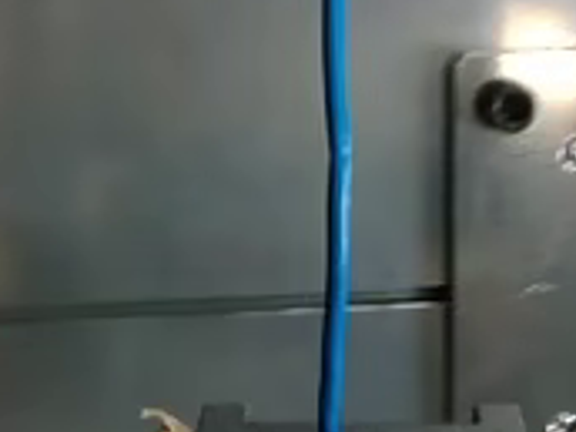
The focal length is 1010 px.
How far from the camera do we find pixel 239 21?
0.645 ft

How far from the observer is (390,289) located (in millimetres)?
210

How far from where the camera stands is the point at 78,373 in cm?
20.8

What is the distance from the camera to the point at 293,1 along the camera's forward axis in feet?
0.645

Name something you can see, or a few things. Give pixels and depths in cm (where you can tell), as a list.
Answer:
- blue cable [336, 175]
- bolted holder plate [574, 249]: 20.6 cm

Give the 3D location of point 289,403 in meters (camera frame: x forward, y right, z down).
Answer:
(0.213, 0.000, 0.040)

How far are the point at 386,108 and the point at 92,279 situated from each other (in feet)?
0.223

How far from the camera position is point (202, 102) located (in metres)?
0.199

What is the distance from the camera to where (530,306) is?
20.9 centimetres

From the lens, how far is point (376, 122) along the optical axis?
7.97 inches

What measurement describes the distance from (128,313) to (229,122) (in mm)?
44

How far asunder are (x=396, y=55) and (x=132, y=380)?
8.5 centimetres

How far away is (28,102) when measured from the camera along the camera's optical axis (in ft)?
0.646

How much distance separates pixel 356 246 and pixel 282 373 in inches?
1.24

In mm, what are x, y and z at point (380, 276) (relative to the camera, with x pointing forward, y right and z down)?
(209, 19, 12)
